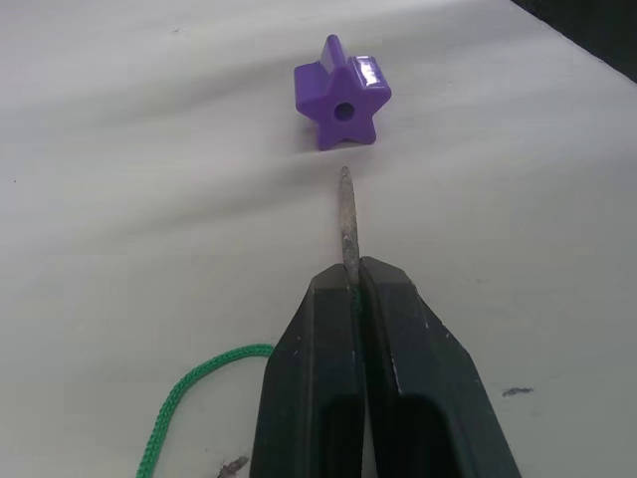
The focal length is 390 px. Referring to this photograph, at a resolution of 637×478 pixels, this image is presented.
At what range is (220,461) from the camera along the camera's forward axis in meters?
0.082

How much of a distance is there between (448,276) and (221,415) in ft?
0.215

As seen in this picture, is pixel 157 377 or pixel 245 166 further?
pixel 245 166

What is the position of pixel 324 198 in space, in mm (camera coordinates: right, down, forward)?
(2, -13, 129)

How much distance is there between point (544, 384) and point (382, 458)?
1.69 inches

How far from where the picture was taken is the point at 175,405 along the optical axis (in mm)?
90

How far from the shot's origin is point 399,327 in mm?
68

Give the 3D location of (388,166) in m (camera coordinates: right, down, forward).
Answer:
(0.024, -0.025, 0.138)

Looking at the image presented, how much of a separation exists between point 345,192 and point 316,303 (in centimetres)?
6.0

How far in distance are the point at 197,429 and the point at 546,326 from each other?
0.279 feet

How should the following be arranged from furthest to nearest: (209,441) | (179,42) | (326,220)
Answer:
(179,42)
(326,220)
(209,441)

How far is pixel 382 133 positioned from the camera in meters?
0.151

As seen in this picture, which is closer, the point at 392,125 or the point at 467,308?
the point at 467,308

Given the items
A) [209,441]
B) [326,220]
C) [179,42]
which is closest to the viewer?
[209,441]

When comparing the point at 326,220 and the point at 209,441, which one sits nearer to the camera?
the point at 209,441

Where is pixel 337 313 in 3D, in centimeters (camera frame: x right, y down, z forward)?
(0.3, 1.3, 7.1)

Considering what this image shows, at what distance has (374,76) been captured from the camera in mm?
134

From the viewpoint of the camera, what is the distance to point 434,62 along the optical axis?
18.1 centimetres

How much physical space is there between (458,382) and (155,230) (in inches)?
4.08

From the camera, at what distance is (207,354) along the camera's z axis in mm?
97

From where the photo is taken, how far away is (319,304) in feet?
0.242

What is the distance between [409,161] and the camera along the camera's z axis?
138mm
